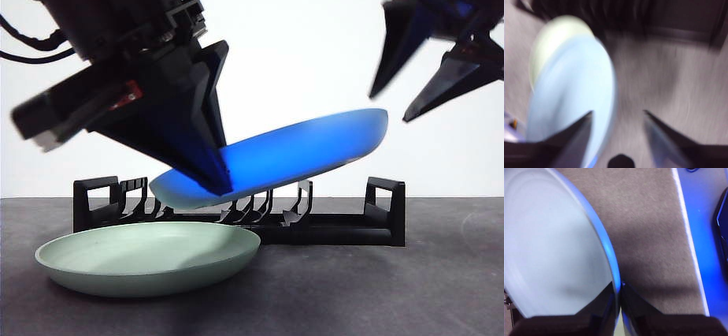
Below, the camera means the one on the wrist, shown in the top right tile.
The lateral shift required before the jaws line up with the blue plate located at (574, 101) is 7 cm left.
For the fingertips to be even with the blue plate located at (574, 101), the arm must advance 9 cm.
